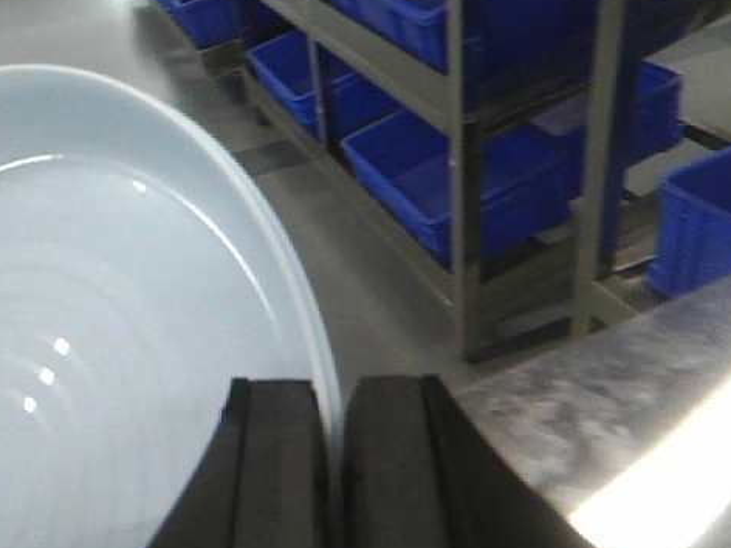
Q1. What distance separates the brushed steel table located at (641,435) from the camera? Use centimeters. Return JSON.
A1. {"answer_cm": 35.4}

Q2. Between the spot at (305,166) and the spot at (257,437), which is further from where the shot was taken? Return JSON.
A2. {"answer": "spot at (305,166)"}

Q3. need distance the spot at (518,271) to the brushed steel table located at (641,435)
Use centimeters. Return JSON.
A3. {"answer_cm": 113.4}

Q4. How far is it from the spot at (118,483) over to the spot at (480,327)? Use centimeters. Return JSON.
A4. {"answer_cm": 135.8}

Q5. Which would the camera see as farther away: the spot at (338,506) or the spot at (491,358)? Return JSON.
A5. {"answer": "spot at (491,358)"}

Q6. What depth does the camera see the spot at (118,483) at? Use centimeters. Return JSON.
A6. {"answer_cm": 16.0}

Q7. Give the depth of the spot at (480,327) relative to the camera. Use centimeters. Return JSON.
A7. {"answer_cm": 149.0}

